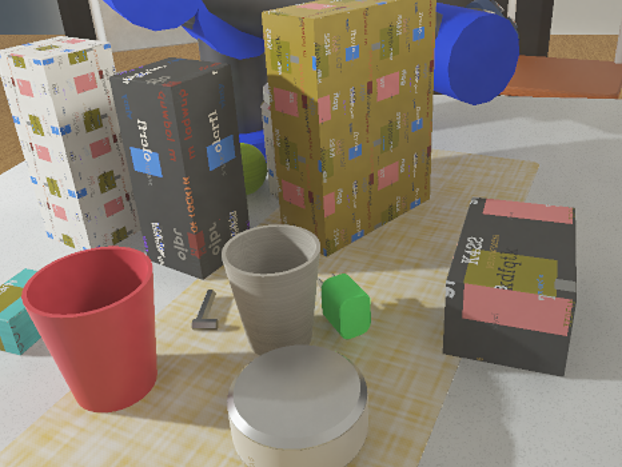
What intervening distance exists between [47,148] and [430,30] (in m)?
0.370

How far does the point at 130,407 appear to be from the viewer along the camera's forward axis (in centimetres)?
41.6

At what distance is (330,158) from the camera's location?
0.522 m

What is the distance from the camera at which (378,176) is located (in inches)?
22.73

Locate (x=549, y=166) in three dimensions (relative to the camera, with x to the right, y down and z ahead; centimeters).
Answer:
(28.2, -8.0, 71.1)

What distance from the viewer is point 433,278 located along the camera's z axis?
525 millimetres

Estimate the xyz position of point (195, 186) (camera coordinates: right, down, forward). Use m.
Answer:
(-0.096, -0.039, 0.505)

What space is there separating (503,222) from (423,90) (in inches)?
6.92

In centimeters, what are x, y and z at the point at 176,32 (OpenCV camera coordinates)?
(-52.3, -78.3, 233.7)

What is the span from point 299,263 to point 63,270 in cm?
16.6

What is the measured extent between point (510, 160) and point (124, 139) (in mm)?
453

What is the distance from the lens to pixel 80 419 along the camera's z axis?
16.14 inches

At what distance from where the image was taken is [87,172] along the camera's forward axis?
0.561 m

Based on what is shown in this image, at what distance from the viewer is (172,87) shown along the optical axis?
1.501 feet

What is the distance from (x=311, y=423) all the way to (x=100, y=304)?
0.185 meters

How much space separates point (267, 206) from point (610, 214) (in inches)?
13.89

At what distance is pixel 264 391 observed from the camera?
372 mm

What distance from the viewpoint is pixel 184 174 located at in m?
0.492
